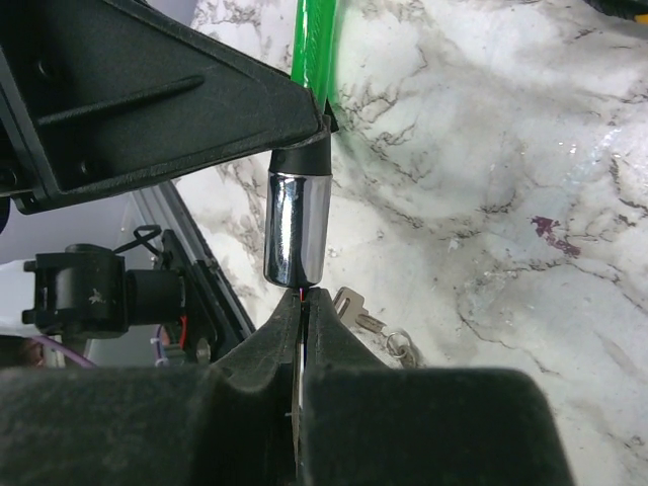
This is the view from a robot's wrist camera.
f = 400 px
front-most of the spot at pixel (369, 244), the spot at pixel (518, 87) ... The spot at pixel (518, 87)
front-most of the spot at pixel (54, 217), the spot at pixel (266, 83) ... The spot at pixel (266, 83)
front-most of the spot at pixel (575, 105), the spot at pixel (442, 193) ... The spot at pixel (575, 105)
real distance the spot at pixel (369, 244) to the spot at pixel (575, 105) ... 135 millimetres
